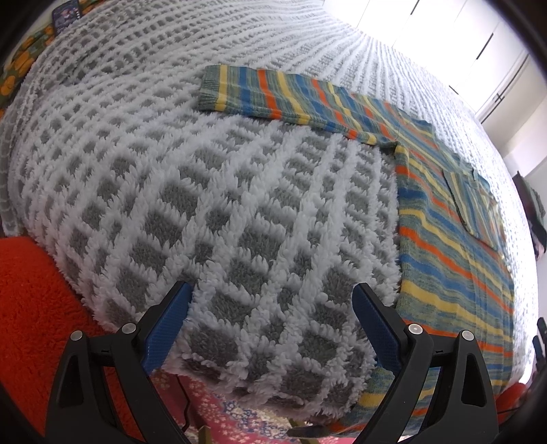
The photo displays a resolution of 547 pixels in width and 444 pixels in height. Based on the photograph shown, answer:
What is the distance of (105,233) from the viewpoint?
104mm

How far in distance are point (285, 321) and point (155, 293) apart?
73 mm

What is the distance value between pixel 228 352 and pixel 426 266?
0.16 metres

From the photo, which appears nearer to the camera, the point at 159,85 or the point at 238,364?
the point at 238,364

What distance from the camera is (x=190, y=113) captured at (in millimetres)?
167

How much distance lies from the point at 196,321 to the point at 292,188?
0.349ft

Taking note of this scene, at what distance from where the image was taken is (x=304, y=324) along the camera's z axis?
106 mm

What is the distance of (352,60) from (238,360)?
0.61 m

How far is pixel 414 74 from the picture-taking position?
0.60 meters

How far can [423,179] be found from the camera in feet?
0.66

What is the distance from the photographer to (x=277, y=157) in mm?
162

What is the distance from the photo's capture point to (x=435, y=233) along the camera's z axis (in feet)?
0.55

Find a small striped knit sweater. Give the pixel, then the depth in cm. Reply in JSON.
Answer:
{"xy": [444, 232], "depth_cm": 17.4}

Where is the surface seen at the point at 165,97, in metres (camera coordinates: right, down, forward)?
(-0.111, -0.134, 0.171)

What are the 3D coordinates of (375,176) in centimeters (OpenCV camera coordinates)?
(10.4, -4.9, 18.7)

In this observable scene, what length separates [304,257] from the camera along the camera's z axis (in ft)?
0.41

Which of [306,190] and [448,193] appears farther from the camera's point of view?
[448,193]

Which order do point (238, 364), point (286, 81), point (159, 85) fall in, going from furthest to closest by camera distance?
point (286, 81)
point (159, 85)
point (238, 364)
